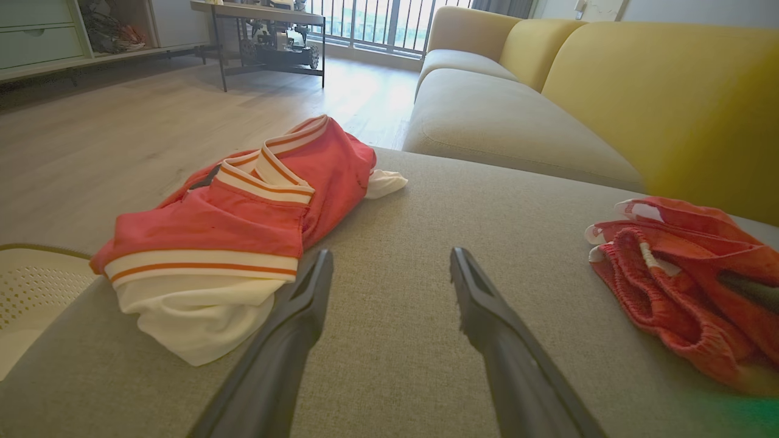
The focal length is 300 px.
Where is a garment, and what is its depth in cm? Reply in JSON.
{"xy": [198, 257], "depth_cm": 19.4}
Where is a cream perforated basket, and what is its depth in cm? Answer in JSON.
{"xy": [58, 271], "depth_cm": 50.2}
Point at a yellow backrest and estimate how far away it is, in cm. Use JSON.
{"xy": [666, 84], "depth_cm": 71.7}
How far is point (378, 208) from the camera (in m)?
0.32
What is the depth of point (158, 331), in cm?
17.2
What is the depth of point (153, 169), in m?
1.03
